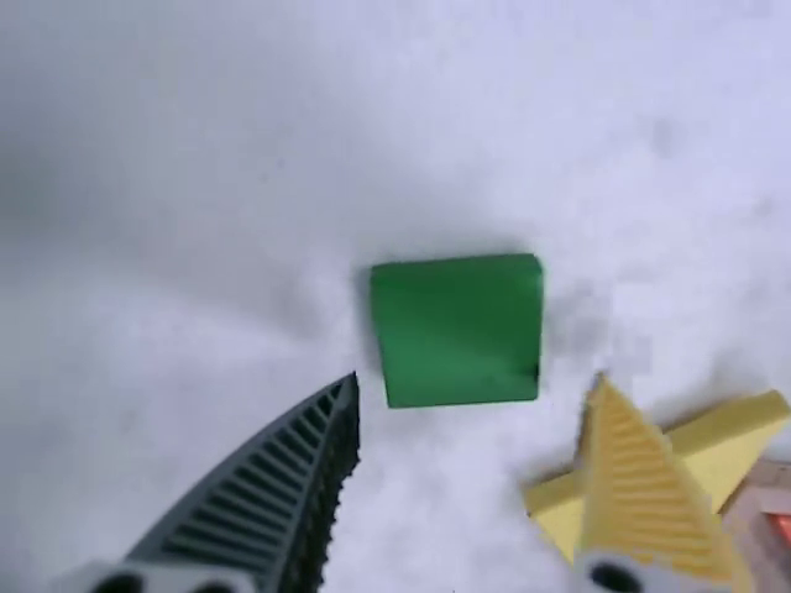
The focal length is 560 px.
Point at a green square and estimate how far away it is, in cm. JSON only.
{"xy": [457, 321], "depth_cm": 12.1}
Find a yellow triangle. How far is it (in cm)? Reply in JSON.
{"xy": [723, 441], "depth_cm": 13.6}
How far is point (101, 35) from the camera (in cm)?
10.3
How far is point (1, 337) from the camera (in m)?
0.14
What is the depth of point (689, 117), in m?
0.11
